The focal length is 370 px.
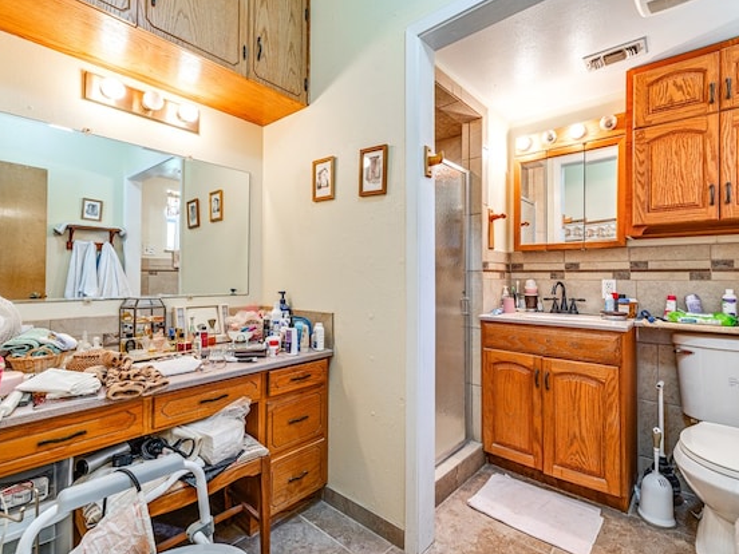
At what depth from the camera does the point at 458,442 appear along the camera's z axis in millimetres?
2394

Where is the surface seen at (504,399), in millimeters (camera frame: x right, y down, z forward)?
(847, 766, 2297)

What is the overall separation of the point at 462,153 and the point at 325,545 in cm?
243

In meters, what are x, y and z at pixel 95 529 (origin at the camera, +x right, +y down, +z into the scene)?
(-0.69, 0.64, 0.98)

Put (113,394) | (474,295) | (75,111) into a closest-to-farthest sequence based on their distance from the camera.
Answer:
1. (113,394)
2. (75,111)
3. (474,295)

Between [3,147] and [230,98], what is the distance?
3.29 ft

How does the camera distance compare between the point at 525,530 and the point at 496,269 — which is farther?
the point at 496,269

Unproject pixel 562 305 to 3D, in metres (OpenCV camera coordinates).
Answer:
(1.34, 0.20, 2.51)

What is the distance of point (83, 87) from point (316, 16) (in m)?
1.24

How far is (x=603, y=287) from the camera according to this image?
2.35 meters

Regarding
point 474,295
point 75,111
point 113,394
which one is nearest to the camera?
point 113,394

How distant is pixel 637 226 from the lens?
2075 millimetres

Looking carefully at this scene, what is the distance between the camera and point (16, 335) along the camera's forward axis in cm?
142

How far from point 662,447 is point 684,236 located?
1.21 meters

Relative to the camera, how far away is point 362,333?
6.12 feet

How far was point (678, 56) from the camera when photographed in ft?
6.29

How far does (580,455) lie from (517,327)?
0.76 meters

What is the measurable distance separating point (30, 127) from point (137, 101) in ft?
1.51

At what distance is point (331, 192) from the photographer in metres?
1.98

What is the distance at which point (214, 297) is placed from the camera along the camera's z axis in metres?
2.25

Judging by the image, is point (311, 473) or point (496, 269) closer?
point (311, 473)

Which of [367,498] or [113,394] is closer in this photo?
[113,394]

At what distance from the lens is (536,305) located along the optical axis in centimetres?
260
